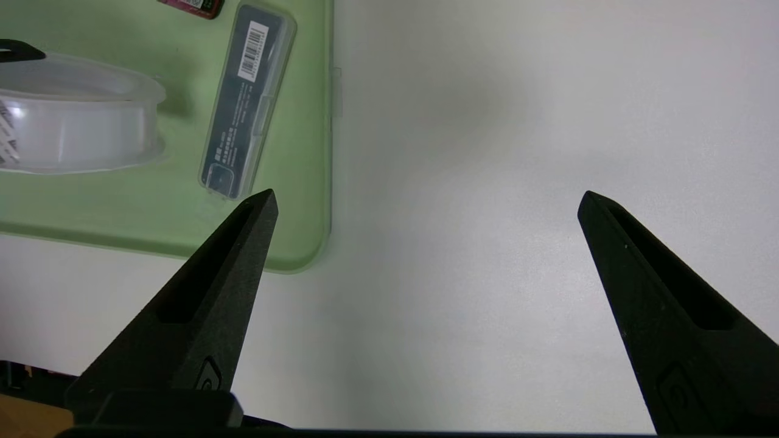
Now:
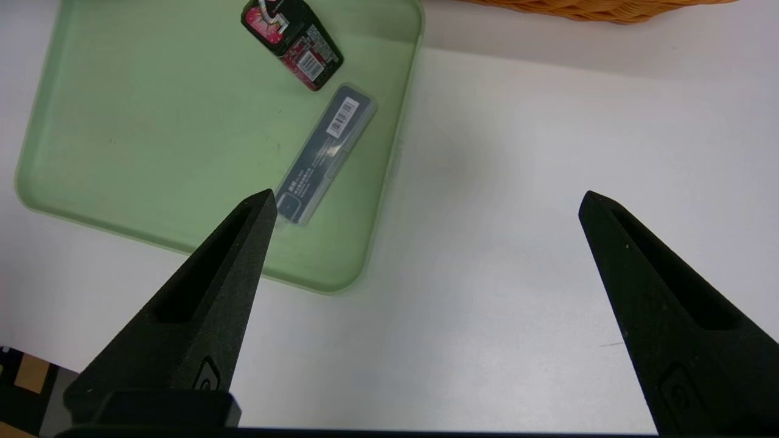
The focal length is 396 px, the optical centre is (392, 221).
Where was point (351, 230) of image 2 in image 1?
[301, 194]
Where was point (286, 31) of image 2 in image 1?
out of view
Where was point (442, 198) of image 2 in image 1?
[402, 136]
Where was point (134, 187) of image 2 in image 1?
[50, 182]
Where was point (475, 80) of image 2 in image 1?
out of view
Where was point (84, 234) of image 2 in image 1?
[21, 243]
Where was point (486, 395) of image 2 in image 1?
[488, 354]
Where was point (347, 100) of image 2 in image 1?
[252, 25]
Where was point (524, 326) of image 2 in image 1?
[524, 276]
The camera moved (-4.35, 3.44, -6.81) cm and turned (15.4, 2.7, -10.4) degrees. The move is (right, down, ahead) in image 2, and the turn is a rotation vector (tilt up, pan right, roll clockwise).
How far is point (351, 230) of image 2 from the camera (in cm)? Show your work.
Same point in image 1: (301, 194)
Lens distortion: small
With the camera's turn undone = (301, 194) rotated by (-15.4, -2.7, 10.4) degrees = (277, 283)
Disparity in x = 277 − 351 = -74 px
Pixels from centre = 277 − 392 = -115 px
Depth = (focal length × move right − pixels from centre × move ahead) / disparity = (396 × (-4.35) − (-115) × (-6.81)) / (-74) = (-1722.6 − 783.15) / (-74) = -2505.75 / (-74) = 33.9 cm
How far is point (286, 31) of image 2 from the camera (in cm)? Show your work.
Same point in image 1: out of view, so can't triangulate
Depth ≈ 27.4 cm
